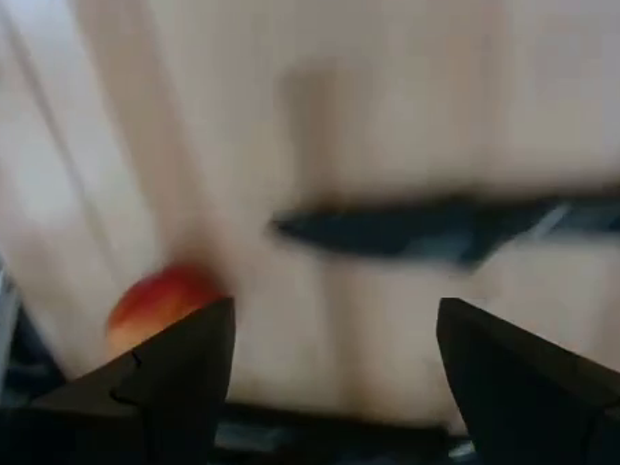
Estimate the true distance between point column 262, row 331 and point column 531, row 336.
198 mm

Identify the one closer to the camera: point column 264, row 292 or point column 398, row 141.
Point column 398, row 141

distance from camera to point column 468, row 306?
100 mm

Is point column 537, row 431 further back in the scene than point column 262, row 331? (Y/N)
N

